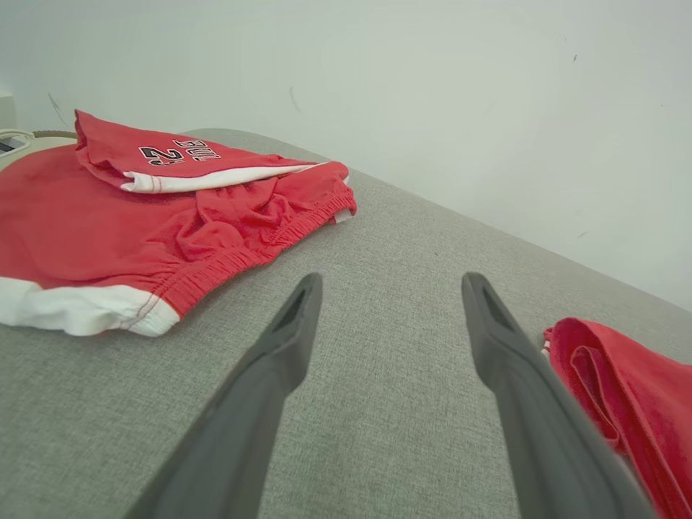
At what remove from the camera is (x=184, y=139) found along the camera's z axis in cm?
33.9

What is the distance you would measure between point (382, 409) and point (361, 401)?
0.038 feet

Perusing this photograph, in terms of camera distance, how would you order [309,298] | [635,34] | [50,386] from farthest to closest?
[635,34] → [50,386] → [309,298]

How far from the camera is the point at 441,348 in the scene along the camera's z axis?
0.222 metres

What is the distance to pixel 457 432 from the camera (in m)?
0.182

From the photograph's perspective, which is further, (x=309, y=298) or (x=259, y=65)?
(x=259, y=65)

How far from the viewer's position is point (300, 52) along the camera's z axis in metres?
0.558

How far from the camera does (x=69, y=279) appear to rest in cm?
17.9

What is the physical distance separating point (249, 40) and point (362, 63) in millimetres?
184

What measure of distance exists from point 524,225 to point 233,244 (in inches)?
21.53

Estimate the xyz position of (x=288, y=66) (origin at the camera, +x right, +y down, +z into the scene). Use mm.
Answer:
(-94, -312, 571)

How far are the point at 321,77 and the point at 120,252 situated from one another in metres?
0.481

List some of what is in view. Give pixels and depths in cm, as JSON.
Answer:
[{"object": "shorts", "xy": [105, 216], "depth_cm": 21.6}, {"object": "jersey", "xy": [682, 411], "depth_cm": 18.4}]

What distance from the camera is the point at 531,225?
600 millimetres

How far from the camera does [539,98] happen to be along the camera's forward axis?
1.671 feet

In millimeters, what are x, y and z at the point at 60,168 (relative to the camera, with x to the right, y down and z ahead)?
(-202, -65, 262)

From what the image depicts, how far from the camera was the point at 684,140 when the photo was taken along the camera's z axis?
0.483 meters

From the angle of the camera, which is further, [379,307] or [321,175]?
[321,175]
